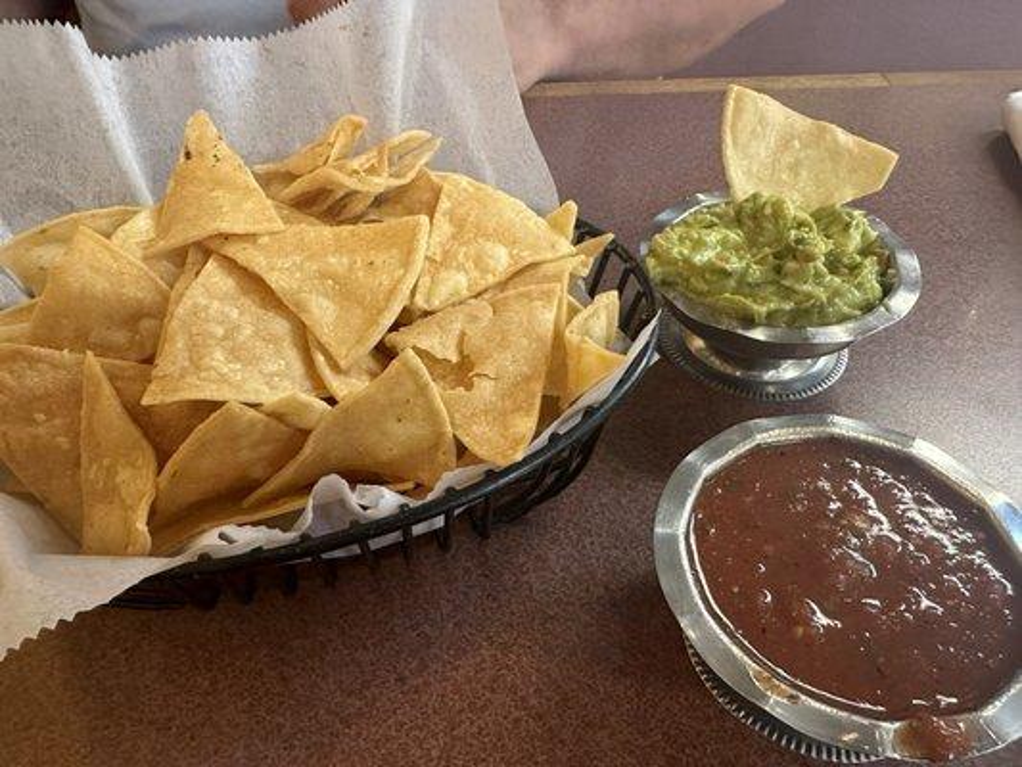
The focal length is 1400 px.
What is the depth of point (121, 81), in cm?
46.6
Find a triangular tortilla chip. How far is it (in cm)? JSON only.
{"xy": [338, 277], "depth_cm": 42.5}
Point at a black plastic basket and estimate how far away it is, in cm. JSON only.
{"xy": [445, 509], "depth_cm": 37.0}
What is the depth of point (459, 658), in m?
0.397
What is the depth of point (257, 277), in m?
0.423
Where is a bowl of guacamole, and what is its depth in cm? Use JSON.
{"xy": [779, 273], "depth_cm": 45.8}
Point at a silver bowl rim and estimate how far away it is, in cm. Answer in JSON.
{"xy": [810, 334], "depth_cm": 44.9}
